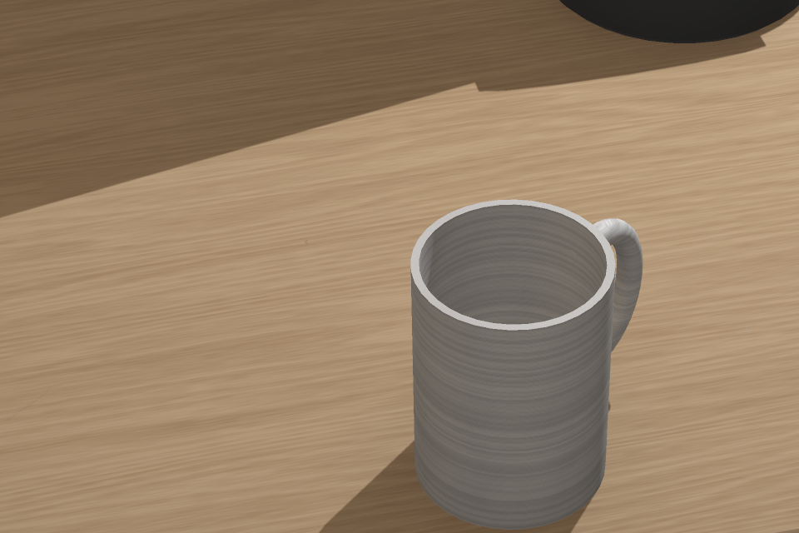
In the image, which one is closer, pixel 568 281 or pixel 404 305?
pixel 568 281

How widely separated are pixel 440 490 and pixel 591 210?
0.19m

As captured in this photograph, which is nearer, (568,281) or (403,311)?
(568,281)

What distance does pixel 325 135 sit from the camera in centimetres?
107.2

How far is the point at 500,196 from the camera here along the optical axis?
3.398 ft

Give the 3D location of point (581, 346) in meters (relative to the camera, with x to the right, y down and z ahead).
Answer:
(0.064, 0.028, 0.835)

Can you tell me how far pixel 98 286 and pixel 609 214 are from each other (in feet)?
0.72

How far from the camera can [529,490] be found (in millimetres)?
869

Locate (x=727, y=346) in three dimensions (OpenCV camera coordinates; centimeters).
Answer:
(13.2, 3.2, 95.8)

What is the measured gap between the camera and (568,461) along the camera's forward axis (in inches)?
34.16

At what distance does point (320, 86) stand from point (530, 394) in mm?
304

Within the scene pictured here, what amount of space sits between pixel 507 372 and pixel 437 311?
33 mm

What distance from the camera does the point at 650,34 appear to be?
1.12 meters

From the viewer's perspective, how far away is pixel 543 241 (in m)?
0.88

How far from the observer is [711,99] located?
1.09m

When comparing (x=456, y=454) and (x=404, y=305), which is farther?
(x=404, y=305)

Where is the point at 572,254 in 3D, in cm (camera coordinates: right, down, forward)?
(6.4, -0.4, 87.6)

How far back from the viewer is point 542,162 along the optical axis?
105.4 centimetres

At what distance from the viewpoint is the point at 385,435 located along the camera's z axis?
3.024 feet

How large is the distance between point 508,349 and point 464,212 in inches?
2.65

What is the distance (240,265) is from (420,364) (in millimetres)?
166
